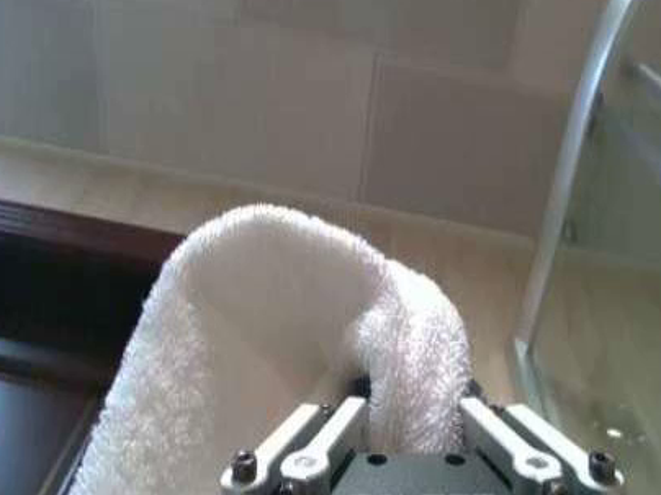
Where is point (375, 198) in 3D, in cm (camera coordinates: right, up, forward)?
(11.1, 8.8, 125.0)

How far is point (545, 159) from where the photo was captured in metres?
1.150

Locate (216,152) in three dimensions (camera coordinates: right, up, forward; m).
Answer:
(-0.258, 0.167, 1.255)

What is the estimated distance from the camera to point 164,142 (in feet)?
4.131

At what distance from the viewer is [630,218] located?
0.673m

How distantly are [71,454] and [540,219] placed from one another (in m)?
0.988

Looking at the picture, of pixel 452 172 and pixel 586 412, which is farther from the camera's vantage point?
pixel 452 172

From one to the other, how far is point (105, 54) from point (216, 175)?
30.5 cm

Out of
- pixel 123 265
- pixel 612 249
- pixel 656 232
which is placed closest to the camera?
pixel 656 232

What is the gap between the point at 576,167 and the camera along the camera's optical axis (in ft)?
2.637

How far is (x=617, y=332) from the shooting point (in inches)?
27.84

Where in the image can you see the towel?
(259, 309)

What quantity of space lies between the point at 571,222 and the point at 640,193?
0.629 ft

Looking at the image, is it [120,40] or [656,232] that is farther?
[120,40]

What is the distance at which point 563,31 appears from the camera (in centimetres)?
106.2

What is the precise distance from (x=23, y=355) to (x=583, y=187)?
0.984 meters

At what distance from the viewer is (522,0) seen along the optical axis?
3.457 feet

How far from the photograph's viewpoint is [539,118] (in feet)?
3.710
